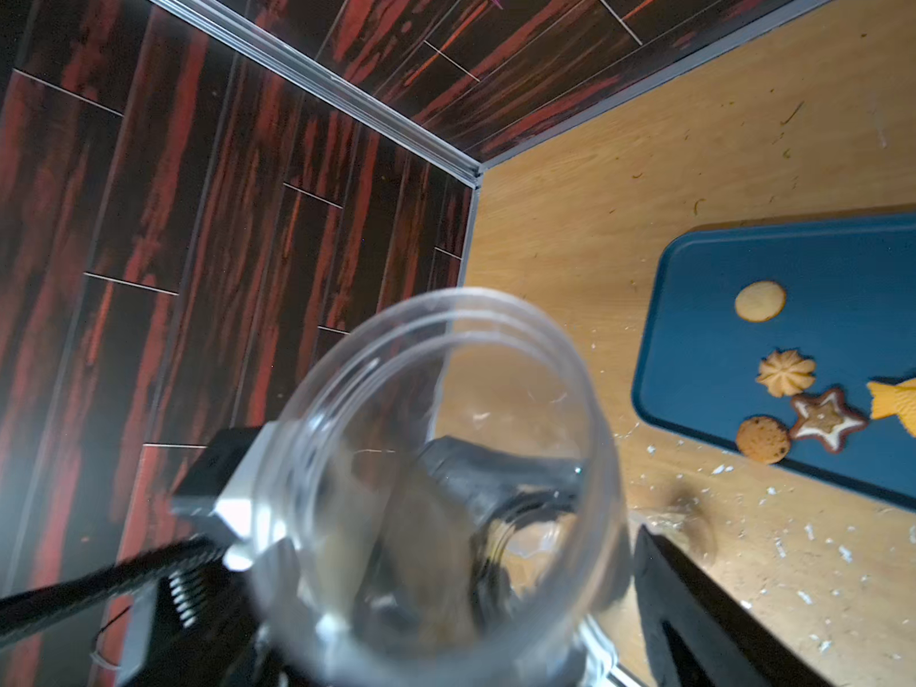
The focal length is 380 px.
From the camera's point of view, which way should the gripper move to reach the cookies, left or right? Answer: right
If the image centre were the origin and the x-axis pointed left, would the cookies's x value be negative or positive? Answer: negative
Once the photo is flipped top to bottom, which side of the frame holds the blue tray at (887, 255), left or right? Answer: right
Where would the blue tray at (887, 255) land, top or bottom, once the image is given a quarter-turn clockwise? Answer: bottom
